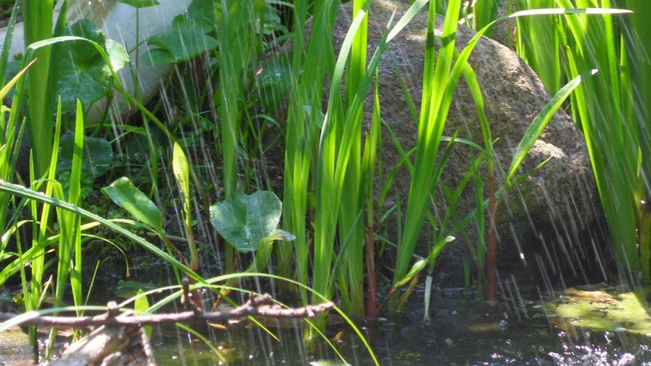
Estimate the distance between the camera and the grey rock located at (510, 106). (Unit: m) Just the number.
1.67
